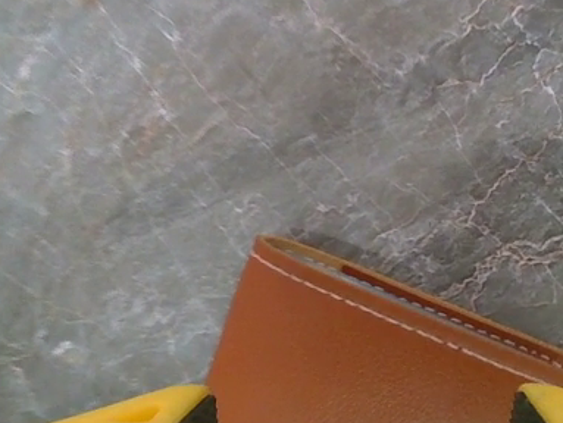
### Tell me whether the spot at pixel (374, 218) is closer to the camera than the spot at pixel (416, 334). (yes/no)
No.

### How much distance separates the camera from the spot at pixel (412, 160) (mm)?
The depth is 127 mm.

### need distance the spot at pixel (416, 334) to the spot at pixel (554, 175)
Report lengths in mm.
About 45 mm, straight-line.

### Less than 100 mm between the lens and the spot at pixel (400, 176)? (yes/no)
No.

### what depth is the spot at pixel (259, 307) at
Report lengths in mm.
About 123 mm from the camera.

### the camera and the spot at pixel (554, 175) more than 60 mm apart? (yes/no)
Yes.

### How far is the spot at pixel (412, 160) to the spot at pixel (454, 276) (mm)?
About 28 mm apart.

